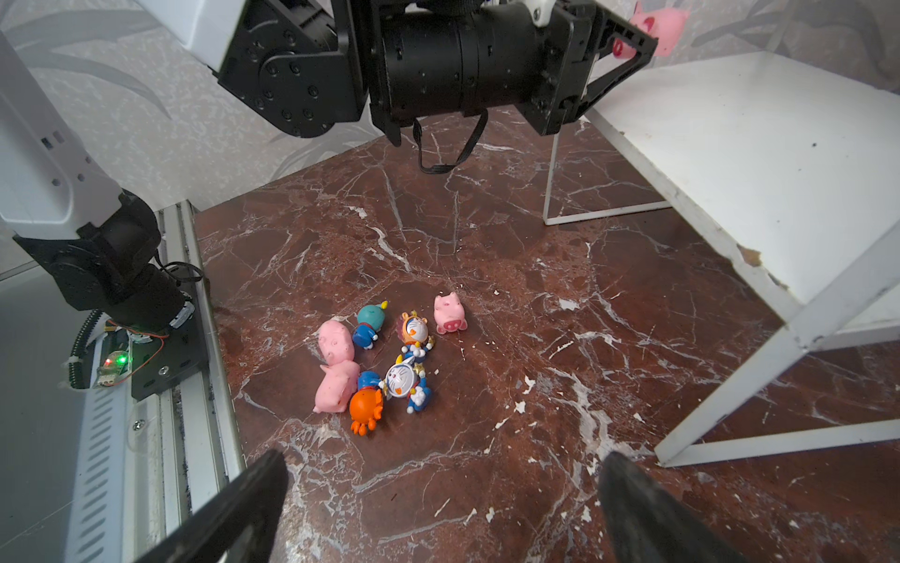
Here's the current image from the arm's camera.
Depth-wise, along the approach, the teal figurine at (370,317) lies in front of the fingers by 224 millimeters.
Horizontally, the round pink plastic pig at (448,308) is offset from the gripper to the right.
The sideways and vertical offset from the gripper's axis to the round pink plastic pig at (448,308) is 14 millimeters right and 81 millimeters down.
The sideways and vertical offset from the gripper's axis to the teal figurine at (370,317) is 68 millimeters left and 94 millimeters down.
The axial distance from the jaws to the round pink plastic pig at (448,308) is 220 millimeters.
